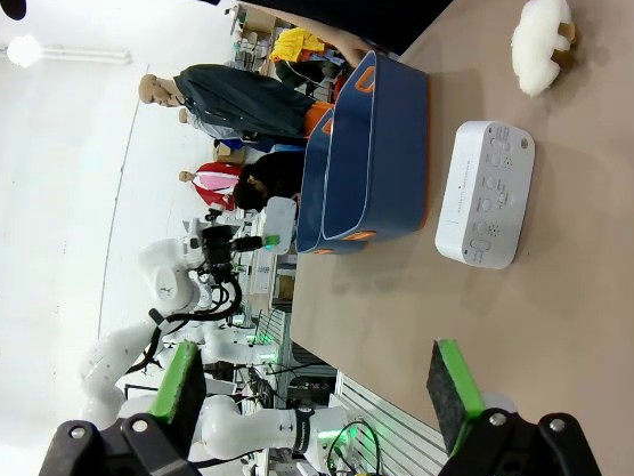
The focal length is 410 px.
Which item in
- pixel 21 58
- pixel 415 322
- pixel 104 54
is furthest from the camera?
pixel 104 54

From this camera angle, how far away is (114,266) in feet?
14.293

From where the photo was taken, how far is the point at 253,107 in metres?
2.076

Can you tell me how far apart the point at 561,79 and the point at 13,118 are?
17.667 feet

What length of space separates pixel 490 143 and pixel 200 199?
4979mm

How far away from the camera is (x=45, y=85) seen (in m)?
4.073

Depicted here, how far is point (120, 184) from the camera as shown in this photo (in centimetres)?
448.2

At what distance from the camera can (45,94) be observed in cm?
407.0

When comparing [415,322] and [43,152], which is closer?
[415,322]

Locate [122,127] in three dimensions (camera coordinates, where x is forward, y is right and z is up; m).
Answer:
(4.550, -2.366, 1.352)

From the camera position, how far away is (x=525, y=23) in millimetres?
320

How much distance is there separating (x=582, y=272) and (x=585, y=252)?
16 millimetres

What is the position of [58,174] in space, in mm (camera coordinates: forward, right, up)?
(4113, -2987, 739)

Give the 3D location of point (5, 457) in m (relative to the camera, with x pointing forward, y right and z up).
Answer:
(3.324, -3.601, -2.571)

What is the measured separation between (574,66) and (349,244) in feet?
1.658

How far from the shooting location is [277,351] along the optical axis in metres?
2.133

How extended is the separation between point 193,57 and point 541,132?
505.3cm

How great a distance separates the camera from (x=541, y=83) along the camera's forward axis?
325 millimetres

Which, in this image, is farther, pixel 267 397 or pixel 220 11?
pixel 220 11

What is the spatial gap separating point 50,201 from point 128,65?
1.993 metres

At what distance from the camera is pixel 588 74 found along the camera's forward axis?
28.9 centimetres

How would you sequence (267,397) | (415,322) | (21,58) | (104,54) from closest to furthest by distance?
(415,322) → (267,397) → (21,58) → (104,54)
